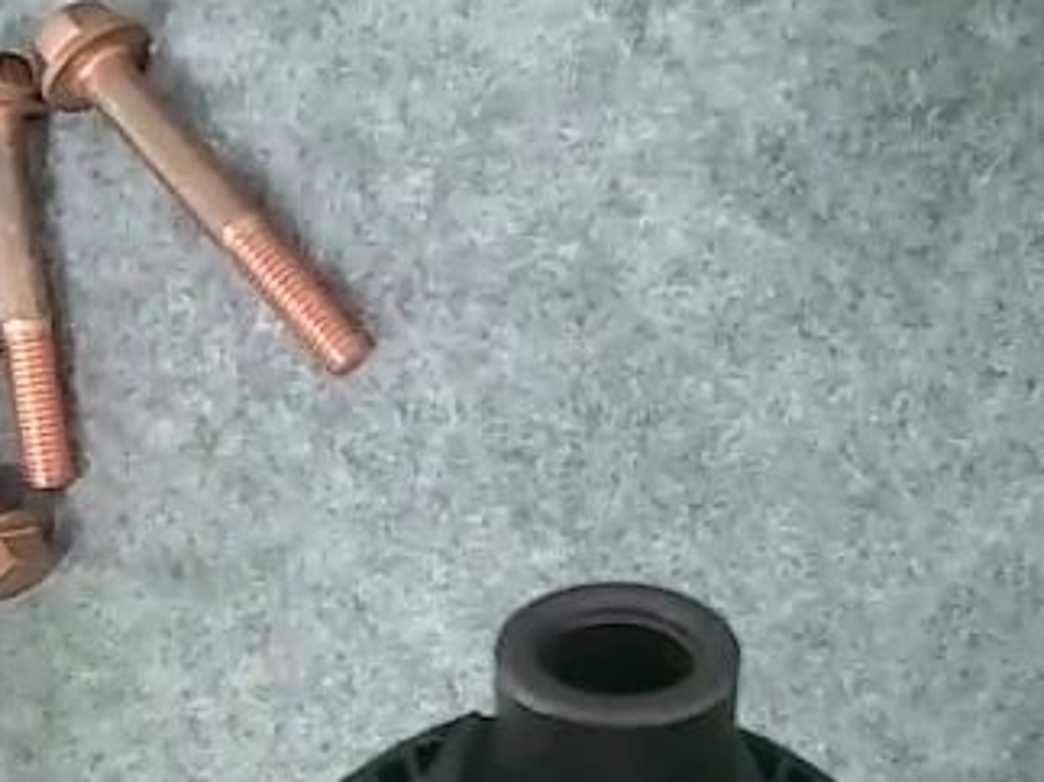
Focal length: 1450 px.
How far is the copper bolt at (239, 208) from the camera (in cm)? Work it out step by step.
Physical size ≈ 7.3 cm
Edge pixels: (49, 18), (371, 340)
Apparent size = √((371 - 49)² + (340 - 18)²) = 455 px
Depth = focal length × physical size / apparent size = 1450 × 7.3 / 455 = 23.3 cm
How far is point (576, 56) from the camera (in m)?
0.240
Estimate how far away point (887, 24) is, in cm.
22.9
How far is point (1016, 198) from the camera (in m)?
0.227
